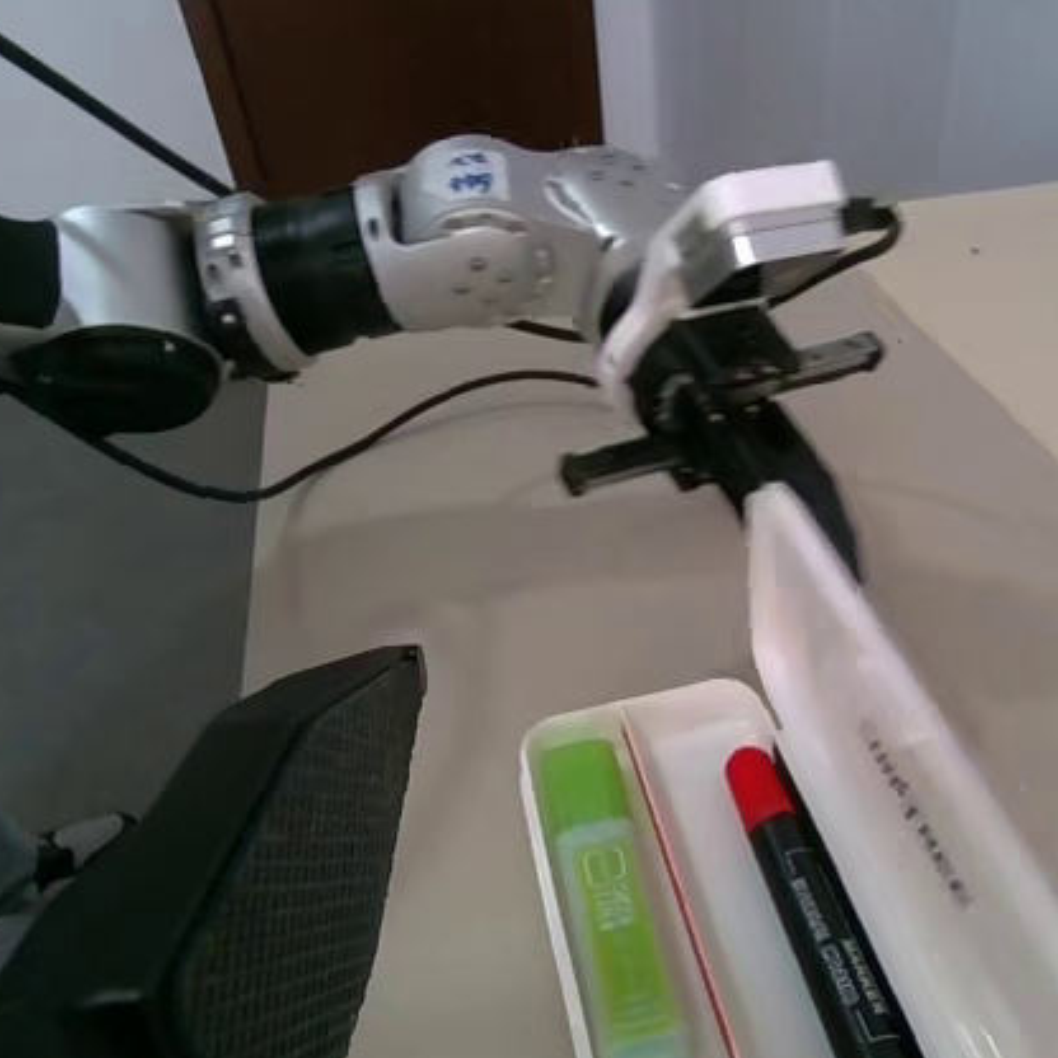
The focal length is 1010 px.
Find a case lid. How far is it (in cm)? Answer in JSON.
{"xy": [878, 776], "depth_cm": 27.1}
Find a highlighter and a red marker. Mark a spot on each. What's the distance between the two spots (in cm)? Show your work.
Highlighter: pixel (629, 995), depth: about 26.9 cm
Red marker: pixel (843, 982), depth: about 26.1 cm
Offset across the image: about 5.6 cm
Depth offset = 26.9 - 26.1 = 0.8 cm
Straight-line distance = sqrt(offset across the image^2 + depth offset^2) = sqrt(5.6^2 + 0.8^2) = 5.7 cm
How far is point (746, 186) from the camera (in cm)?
27.8
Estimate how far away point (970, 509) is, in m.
0.446
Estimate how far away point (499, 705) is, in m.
0.367
